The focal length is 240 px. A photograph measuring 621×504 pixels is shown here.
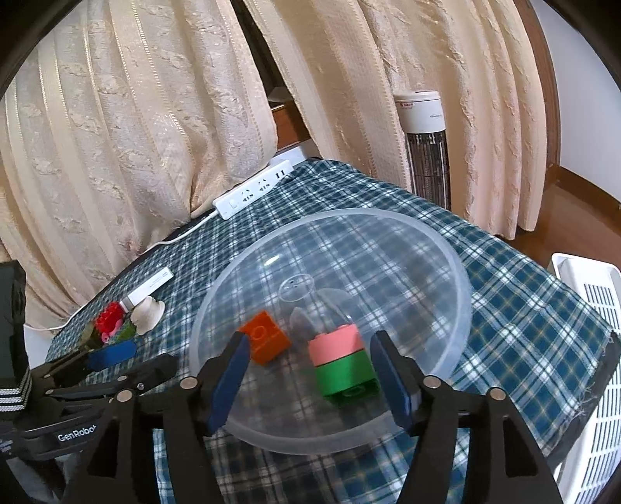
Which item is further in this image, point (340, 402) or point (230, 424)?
point (340, 402)

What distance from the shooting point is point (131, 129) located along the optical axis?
0.30 meters

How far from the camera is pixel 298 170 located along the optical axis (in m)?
0.47

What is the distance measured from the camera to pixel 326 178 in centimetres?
42.3

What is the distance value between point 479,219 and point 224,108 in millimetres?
983

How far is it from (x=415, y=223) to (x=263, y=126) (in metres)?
0.36

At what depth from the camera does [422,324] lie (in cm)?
15.8

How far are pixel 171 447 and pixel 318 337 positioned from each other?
0.367 feet

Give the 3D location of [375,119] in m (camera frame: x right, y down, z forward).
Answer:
(0.133, -0.322, 0.416)

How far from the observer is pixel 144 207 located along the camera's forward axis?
1.393 ft

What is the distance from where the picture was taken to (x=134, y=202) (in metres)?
0.40

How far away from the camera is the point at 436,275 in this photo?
182mm

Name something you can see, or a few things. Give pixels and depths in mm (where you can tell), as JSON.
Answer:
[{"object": "green block", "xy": [346, 374], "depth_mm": 121}, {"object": "square orange block", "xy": [266, 341], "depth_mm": 168}, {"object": "clear plastic bowl", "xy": [446, 256]}, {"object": "pink block", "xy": [336, 345], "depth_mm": 137}]

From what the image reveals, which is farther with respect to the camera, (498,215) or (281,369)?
(498,215)

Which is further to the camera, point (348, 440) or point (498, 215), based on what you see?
point (498, 215)

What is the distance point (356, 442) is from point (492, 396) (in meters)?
0.07

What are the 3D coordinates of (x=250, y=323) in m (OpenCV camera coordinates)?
(-0.050, 0.041, 0.186)

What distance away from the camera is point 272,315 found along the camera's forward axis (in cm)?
21.9
